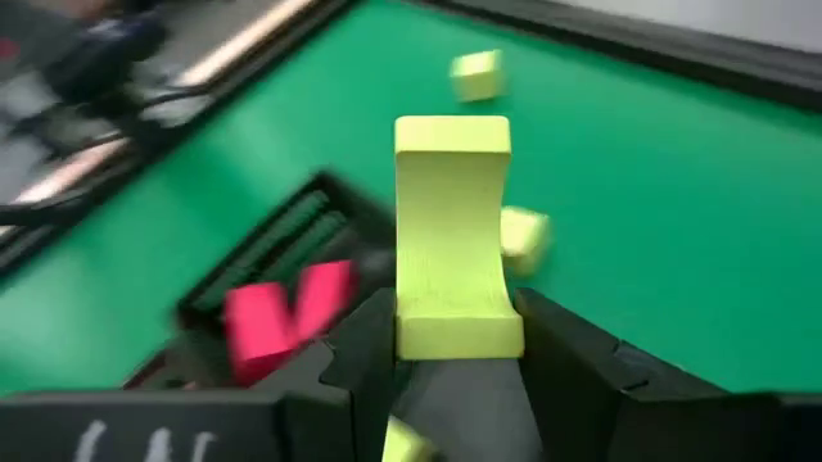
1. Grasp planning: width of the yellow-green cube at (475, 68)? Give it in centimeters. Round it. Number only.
4
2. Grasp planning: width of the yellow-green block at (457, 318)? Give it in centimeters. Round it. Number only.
3
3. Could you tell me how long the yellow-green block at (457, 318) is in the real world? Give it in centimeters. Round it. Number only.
6
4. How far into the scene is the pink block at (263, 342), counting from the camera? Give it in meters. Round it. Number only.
0.25
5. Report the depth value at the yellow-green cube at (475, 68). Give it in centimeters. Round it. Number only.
35
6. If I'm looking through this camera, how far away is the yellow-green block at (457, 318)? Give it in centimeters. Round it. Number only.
9
